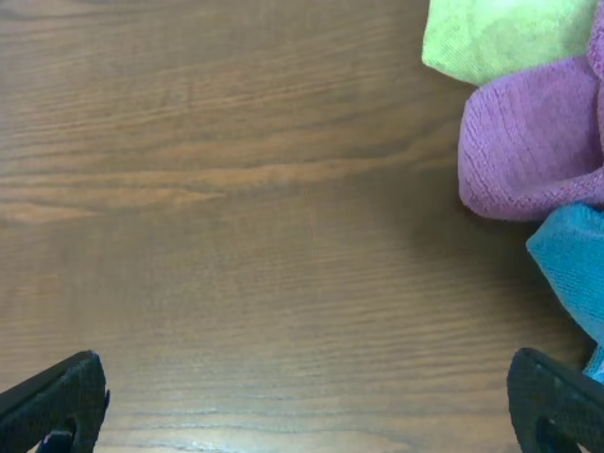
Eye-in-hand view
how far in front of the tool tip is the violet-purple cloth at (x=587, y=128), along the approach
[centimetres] 19.6 cm
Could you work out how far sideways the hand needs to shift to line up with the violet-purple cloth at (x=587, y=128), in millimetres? Right 183 mm
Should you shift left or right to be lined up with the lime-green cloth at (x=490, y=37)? Right
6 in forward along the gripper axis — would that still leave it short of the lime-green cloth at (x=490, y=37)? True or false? True
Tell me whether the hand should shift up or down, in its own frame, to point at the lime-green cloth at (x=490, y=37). Up
